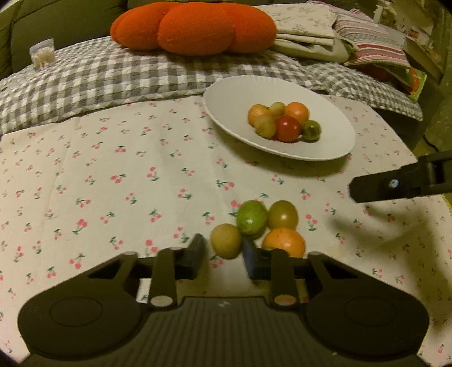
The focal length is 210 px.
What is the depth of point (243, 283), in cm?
14.9
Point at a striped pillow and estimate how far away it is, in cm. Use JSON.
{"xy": [371, 38], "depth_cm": 41.3}
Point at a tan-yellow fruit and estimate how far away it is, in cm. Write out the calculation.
Pixel: (225, 236)
Endpoints: (225, 223), (225, 259)
Apparent span = 259 - 223 = 36 px
Physical span ≈ 2.7 cm
Distance = focal length · physical span / apparent span = 210 · 2.7 / 36 = 15.8 cm
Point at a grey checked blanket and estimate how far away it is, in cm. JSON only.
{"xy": [95, 74], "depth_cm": 26.7}
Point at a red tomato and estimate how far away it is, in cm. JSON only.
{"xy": [288, 126], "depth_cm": 24.0}
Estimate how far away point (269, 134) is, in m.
0.240
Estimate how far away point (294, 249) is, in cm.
14.4
